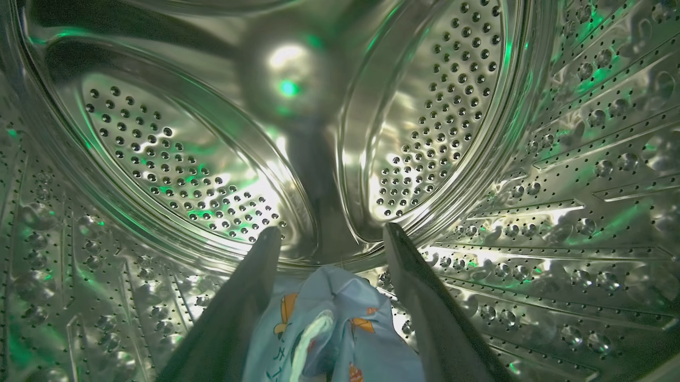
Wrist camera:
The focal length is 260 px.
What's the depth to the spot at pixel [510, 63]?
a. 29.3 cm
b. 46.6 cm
a
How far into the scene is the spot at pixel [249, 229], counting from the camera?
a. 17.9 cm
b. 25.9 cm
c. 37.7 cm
c
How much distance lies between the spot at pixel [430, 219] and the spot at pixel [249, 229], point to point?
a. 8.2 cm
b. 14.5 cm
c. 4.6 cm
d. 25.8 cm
d
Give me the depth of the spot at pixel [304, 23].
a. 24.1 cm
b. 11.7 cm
a
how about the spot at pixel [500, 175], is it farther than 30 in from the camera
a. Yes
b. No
b
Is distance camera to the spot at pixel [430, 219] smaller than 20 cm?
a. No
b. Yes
a
